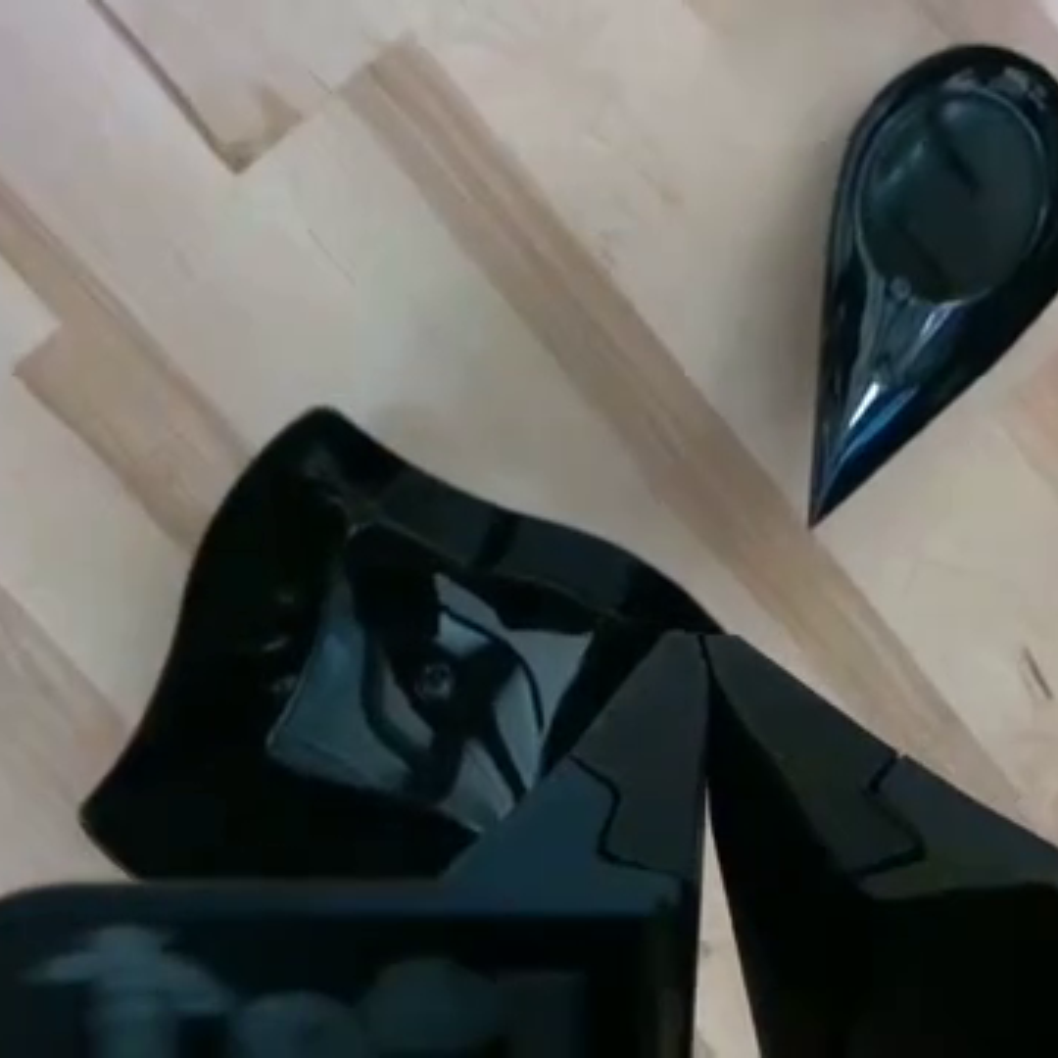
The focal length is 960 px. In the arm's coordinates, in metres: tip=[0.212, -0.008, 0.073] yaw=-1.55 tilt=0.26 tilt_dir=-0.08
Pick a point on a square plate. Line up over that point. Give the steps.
Square plate: pixel (389, 692)
Where the gripper would land: (673, 578)
Gap right in the picture ≈ -0.055 m
Gap up in the picture ≈ -0.020 m
Picture right, in the arm's axes = (cos(yaw), sin(yaw)) = (cos(-1.55), sin(-1.55)) = (0.021, -1.000)
Picture up, in the arm's axes = (-sin(yaw), cos(yaw)) = (1.000, 0.021)
Move = gap right * picture right + gap up * picture up = -0.055 * (0.021, -1.000) + (-0.020) * (1.000, 0.021) = (-0.021, 0.055) m
Goal = tip + move = (0.212, -0.008) + (-0.021, 0.055) = (0.191, 0.047) m
Length of the move = sqrt((-0.021)^2 + 0.055^2) = 0.059 m
Already lined up (within 0.02 m)? 0.059 >= 0.02, so no
